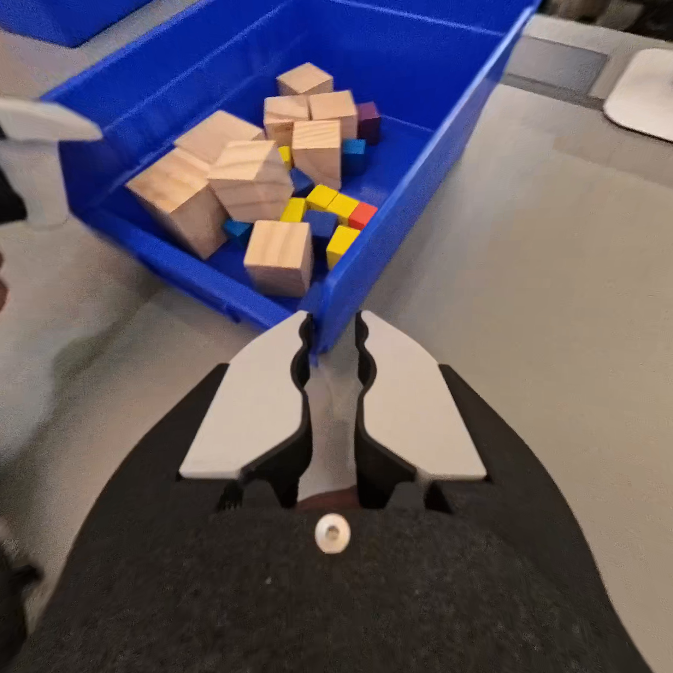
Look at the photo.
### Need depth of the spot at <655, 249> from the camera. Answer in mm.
around 227 mm

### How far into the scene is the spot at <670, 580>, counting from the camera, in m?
around 0.14 m

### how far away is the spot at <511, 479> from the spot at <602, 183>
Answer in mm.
around 328 mm

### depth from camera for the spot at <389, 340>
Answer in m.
around 0.10 m

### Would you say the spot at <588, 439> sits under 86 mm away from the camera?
no

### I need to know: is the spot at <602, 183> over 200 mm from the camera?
yes

